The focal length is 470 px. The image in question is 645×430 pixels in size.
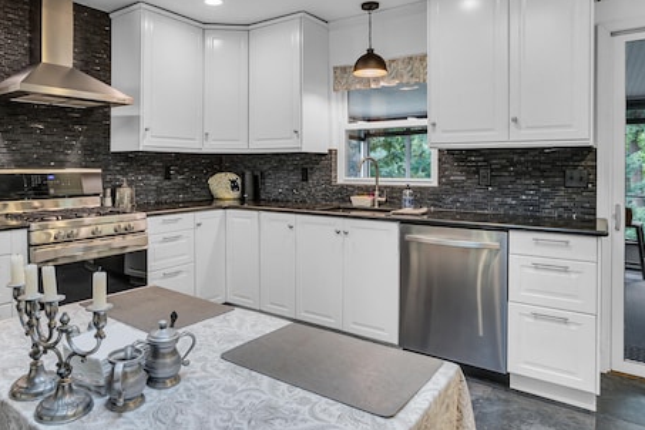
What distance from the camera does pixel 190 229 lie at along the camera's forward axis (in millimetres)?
3598

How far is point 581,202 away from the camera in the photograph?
3.12m

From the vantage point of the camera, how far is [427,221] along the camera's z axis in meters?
2.94

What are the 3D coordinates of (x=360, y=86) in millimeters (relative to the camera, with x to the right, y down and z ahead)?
(312, -1082, 3911)

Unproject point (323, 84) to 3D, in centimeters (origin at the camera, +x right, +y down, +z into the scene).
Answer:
(0, -113, 399)

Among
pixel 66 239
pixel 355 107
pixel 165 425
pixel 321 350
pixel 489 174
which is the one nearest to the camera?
pixel 165 425

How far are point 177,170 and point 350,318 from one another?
203cm

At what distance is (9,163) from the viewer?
2.88 m

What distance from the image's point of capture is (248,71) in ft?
12.9

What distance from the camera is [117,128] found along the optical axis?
3.49 metres

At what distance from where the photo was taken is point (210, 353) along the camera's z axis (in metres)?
1.22

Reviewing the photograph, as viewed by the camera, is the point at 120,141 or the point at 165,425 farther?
the point at 120,141

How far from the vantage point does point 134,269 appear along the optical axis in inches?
125

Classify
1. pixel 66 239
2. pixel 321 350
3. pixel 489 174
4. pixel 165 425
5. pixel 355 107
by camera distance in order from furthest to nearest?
pixel 355 107
pixel 489 174
pixel 66 239
pixel 321 350
pixel 165 425

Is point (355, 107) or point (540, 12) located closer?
point (540, 12)

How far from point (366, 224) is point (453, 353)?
0.94m

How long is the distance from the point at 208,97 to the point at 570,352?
3.08m

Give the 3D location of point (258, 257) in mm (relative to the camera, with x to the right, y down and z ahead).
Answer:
(-527, 336, 3778)

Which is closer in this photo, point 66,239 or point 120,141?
point 66,239

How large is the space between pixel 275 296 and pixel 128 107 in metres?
1.87

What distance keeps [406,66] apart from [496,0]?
898mm

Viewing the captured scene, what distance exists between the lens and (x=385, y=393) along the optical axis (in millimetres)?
1066

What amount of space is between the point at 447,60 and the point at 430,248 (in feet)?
3.98
